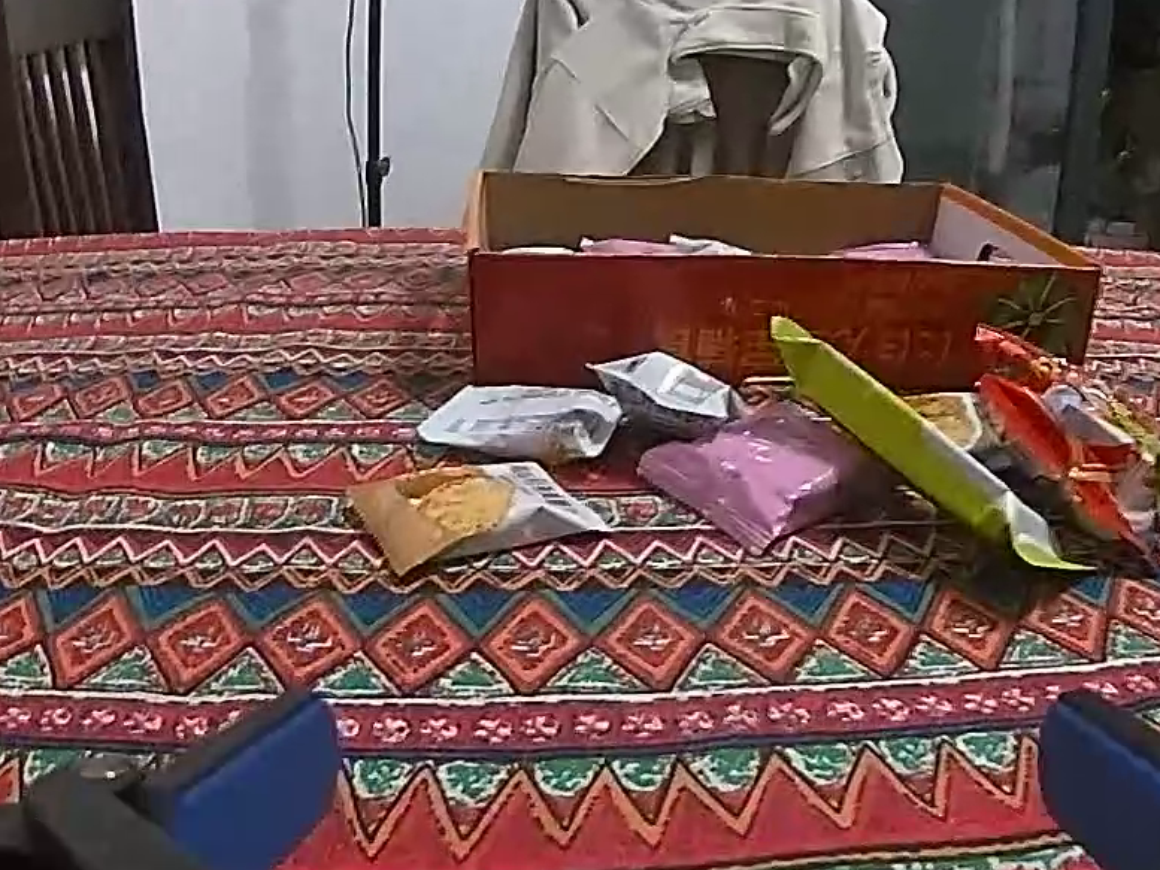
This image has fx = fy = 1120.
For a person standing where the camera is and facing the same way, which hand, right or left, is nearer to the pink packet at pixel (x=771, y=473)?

right

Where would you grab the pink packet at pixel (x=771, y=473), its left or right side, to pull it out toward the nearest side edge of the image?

right

